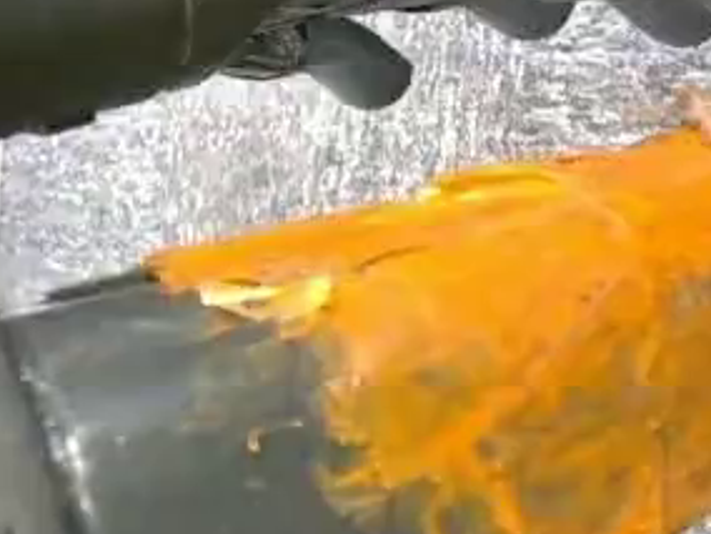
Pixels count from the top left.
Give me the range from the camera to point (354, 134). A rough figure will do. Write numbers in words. Thirty-seven inches.
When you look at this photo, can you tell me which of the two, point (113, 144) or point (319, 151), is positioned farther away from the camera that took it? Point (113, 144).
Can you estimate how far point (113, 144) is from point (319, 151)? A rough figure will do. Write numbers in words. Thirteen inches.
